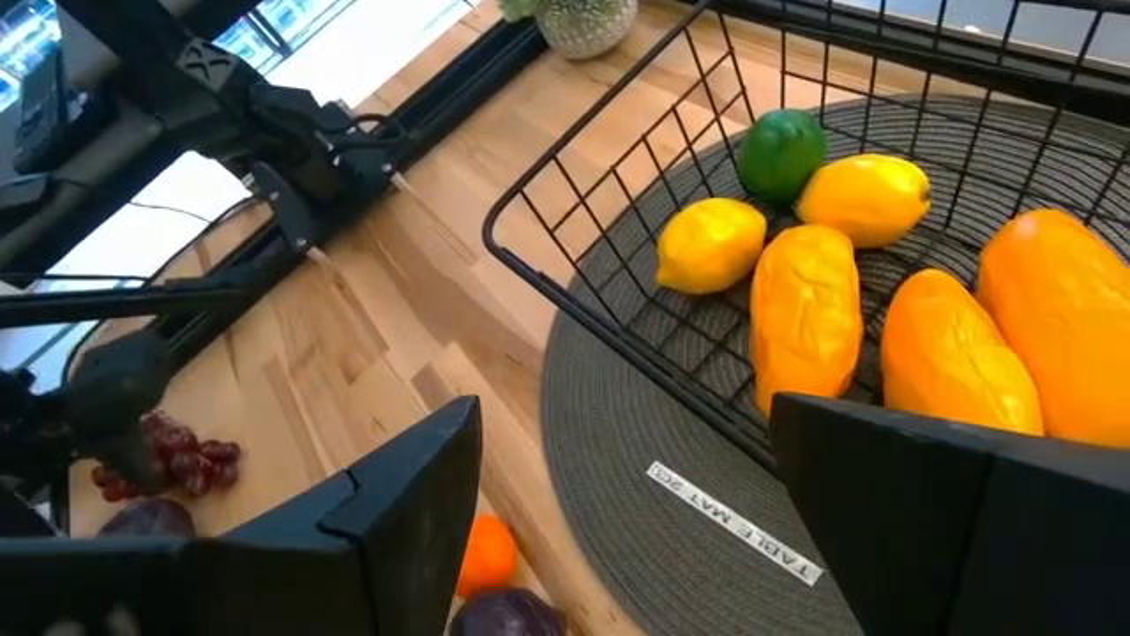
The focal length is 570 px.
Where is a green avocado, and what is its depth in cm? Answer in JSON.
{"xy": [783, 149], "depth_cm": 33.1}
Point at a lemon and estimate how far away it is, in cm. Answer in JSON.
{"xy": [712, 239], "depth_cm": 32.9}
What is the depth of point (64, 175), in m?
0.775
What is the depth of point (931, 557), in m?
0.064
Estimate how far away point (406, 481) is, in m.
0.071
